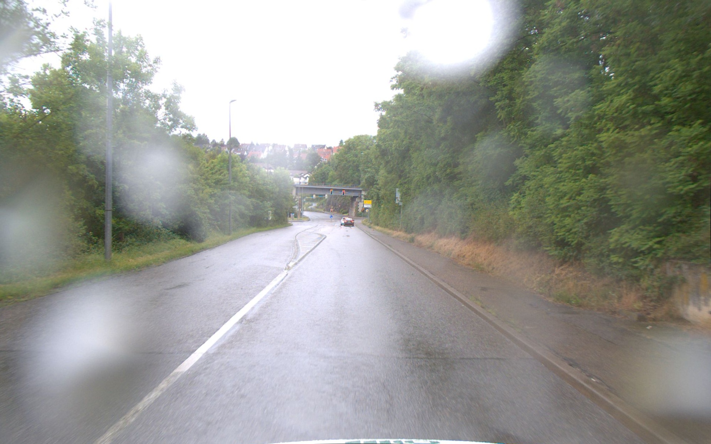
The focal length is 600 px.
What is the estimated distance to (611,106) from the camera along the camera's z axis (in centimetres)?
1106

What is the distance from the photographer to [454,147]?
3099 centimetres

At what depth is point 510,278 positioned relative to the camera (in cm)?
1597

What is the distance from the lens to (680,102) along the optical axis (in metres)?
9.84

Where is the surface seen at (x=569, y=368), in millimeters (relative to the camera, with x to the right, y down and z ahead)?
(2093, 1442, 6011)

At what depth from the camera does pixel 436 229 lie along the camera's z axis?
3331 cm

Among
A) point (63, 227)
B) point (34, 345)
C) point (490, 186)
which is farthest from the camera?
point (490, 186)

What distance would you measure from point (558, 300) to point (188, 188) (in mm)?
25698

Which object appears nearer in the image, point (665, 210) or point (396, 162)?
point (665, 210)

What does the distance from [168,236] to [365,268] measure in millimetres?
15704

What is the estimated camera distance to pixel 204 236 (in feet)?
116

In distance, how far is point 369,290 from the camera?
12521 millimetres

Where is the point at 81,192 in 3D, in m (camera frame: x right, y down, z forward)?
(-9.53, -0.85, 20.36)

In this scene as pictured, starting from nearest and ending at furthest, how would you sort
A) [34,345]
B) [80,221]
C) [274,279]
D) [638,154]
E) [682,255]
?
[34,345], [682,255], [638,154], [274,279], [80,221]

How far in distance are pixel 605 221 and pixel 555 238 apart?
7.49 feet

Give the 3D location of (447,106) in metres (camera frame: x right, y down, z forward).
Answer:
(3.96, -4.90, 27.36)

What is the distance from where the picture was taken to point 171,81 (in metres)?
26.0

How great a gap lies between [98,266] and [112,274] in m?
1.00

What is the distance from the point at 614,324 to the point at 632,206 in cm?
267

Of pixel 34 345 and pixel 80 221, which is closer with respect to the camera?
pixel 34 345

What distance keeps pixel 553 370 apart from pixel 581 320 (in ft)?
11.2

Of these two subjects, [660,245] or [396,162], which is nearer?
[660,245]

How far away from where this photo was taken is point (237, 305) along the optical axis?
33.7 ft
